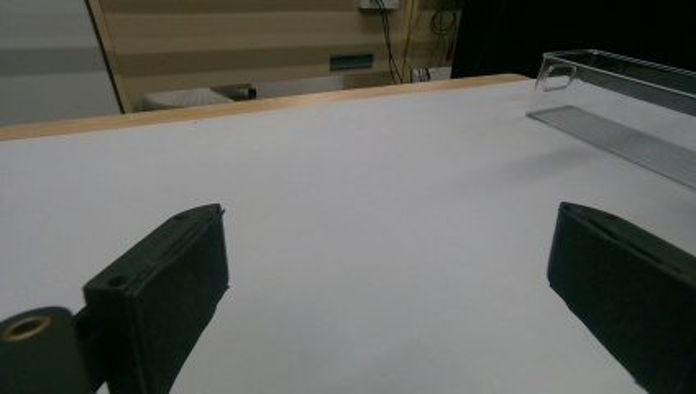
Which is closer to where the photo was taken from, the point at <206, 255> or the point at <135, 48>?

The point at <206, 255>.

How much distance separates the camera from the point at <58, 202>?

24.5 cm.

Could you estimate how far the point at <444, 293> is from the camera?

19.8 cm.

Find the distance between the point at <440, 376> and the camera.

15.8 cm.

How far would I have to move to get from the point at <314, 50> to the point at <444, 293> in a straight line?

144.1 cm.

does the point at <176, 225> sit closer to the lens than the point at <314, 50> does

Yep.

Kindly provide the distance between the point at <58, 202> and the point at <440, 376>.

26.9 cm.

